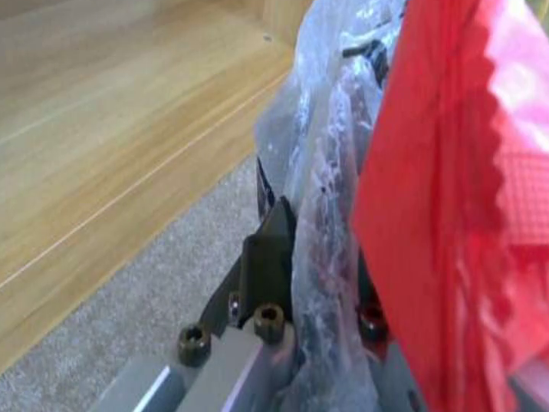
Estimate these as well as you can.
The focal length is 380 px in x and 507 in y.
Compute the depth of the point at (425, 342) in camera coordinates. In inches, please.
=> Maybe 2.9 inches.
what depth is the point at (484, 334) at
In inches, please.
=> 2.5 inches from the camera.
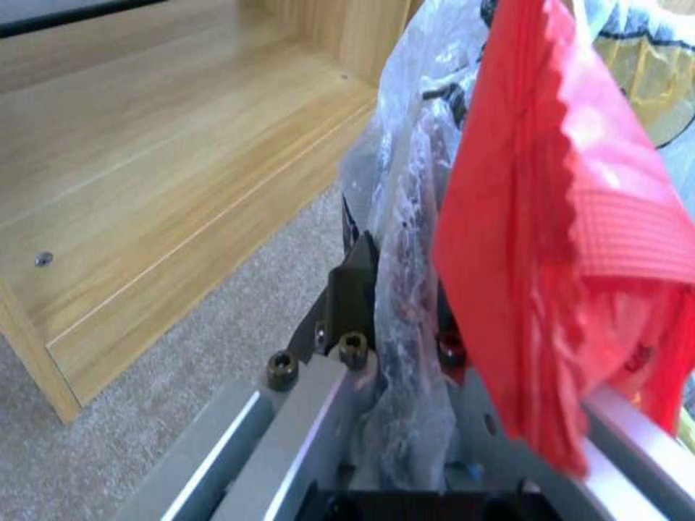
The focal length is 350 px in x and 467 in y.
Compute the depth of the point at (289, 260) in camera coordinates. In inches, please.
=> Maybe 19.7 inches.
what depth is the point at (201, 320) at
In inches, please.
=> 16.5 inches from the camera.
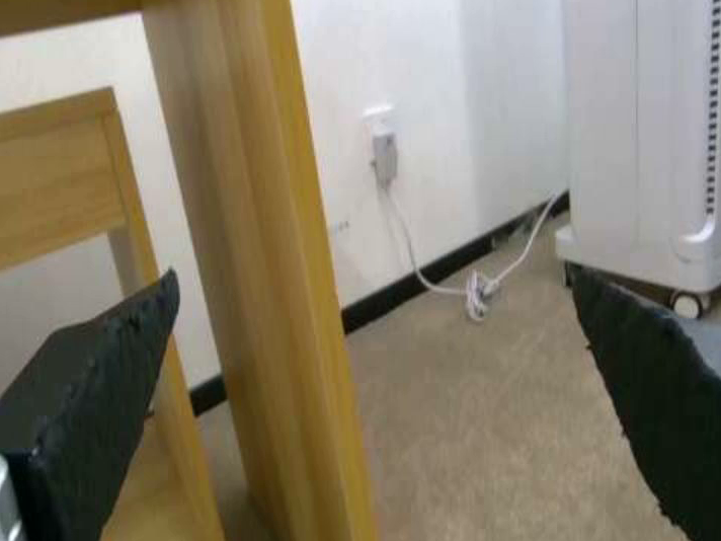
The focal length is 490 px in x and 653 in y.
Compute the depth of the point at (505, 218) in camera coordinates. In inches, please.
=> Maybe 57.3 inches.
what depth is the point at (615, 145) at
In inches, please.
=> 38.2 inches from the camera.
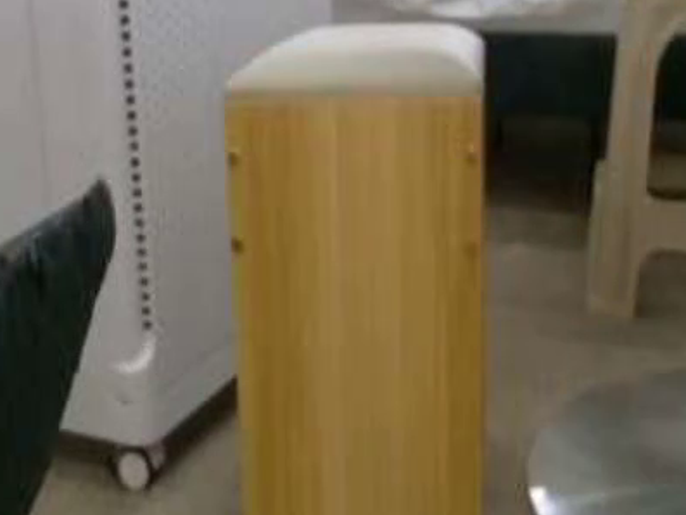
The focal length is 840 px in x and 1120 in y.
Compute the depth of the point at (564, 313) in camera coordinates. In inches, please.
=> Maybe 57.0 inches.
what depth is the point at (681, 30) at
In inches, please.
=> 55.4 inches from the camera.
